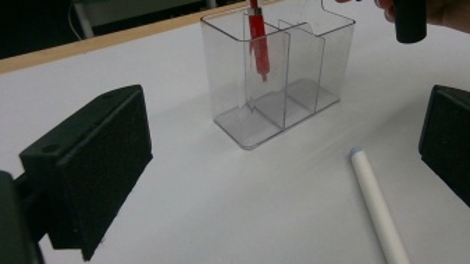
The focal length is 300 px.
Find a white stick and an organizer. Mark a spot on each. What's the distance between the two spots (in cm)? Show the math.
White stick: pixel (392, 246), depth ≈ 18.4 cm
Organizer: pixel (262, 103), depth ≈ 24.7 cm
Gap across the image ≈ 12.0 cm
Depth gap = 24.7 - 18.4 = 6.3 cm
Distance = sqrt(gap across the image^2 + depth gap^2) = sqrt(12.0^2 + 6.3^2) = 13.6 cm
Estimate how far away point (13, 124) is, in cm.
29.9
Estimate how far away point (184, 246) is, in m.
0.197
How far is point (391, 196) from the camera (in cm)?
22.7
